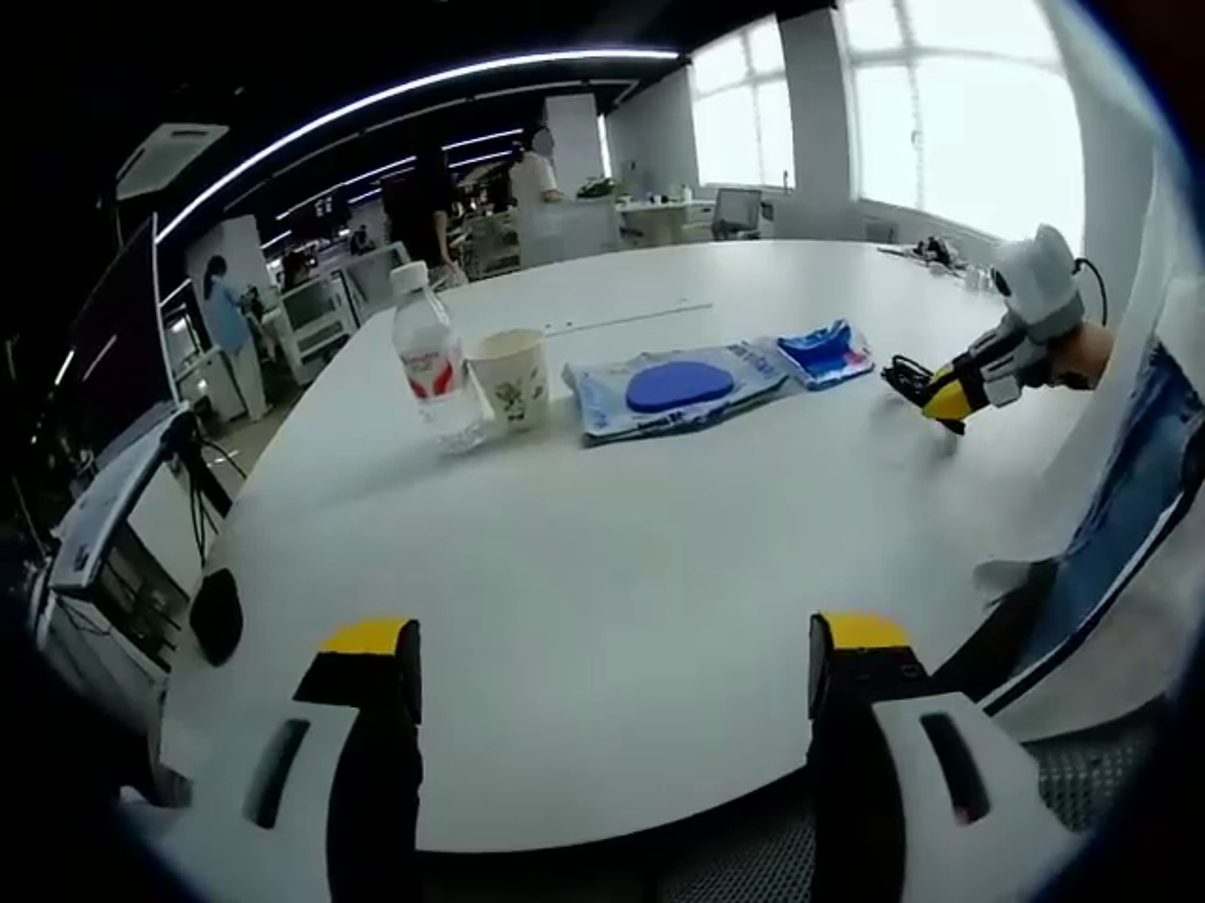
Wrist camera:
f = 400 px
<question>Is the paper cup located at x=509, y=358 more than 10 centimeters in width? Answer yes or no.</question>
<answer>no</answer>
<question>Given the paper cup located at x=509, y=358 and the blue disc located at x=680, y=384, return the one closer to the camera.</question>
<answer>the paper cup</answer>
<question>Depth estimate for the plastic bottle located at x=424, y=337, please.</question>
<answer>roughly 28.8 centimeters</answer>
